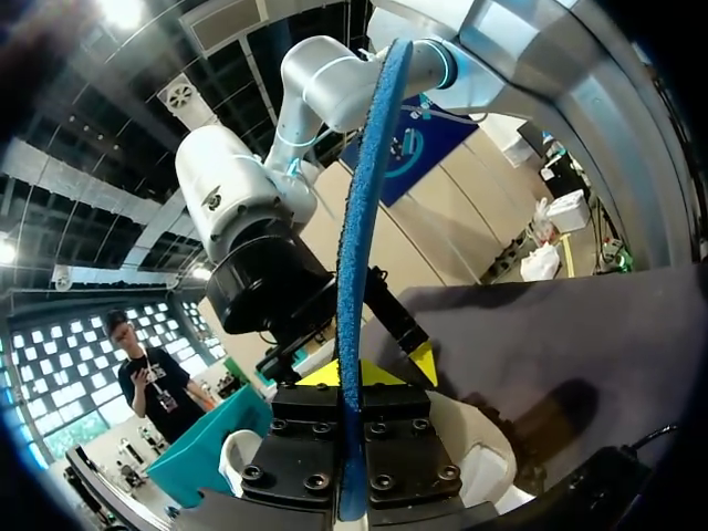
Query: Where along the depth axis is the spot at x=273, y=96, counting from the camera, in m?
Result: around 4.073 metres
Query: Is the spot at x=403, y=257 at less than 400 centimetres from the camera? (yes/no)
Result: yes
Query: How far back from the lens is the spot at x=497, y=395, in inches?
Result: around 7.2 inches
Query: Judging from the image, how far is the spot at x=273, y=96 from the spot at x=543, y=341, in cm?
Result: around 600.6 centimetres
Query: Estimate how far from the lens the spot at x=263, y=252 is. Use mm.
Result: around 125 millimetres
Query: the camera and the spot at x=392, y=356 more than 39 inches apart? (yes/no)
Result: no
